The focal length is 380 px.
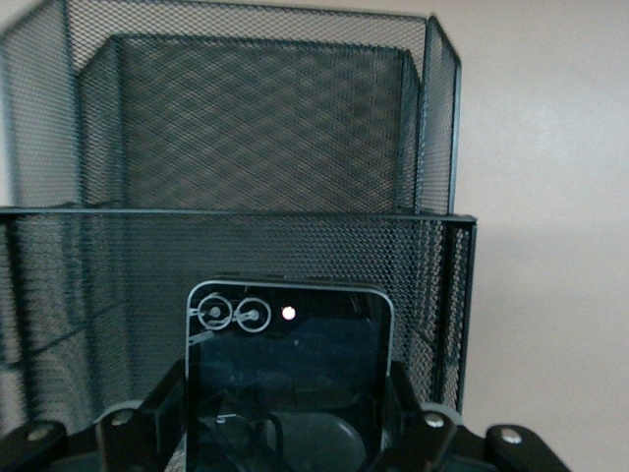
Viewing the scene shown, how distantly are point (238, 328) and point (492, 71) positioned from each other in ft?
1.060

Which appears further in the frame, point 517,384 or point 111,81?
point 517,384

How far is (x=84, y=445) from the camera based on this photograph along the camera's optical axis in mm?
105

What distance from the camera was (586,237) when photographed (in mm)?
356

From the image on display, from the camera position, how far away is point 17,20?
0.200 m

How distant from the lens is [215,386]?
13.3 centimetres

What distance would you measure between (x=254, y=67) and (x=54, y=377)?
10.50 inches

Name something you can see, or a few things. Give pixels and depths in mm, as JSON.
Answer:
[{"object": "black phone", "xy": [291, 380], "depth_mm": 132}]

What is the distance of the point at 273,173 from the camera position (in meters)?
0.330

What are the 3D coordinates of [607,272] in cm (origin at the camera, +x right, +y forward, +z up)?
(28.0, 36.2, -3.4)

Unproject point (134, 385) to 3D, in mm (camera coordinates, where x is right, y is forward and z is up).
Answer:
(-159, 329, -129)

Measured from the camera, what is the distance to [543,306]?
36.2cm

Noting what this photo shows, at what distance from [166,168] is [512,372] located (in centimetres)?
37.5

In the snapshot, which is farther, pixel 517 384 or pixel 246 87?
pixel 517 384

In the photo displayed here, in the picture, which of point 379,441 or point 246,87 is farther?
point 246,87

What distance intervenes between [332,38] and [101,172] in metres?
0.214

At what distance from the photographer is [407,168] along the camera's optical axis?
32.2 cm

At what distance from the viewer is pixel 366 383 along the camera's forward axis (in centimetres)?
13.4
